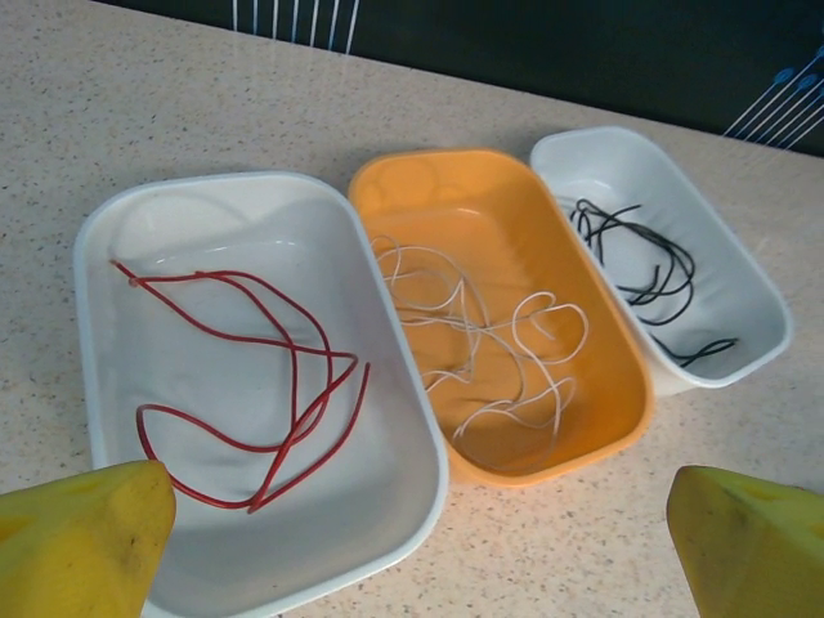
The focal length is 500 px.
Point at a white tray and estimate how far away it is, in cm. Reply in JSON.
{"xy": [90, 259], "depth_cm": 27.4}
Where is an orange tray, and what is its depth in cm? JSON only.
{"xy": [413, 179], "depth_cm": 39.1}
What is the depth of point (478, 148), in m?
0.39
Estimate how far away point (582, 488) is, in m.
0.35
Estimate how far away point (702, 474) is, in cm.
8.4
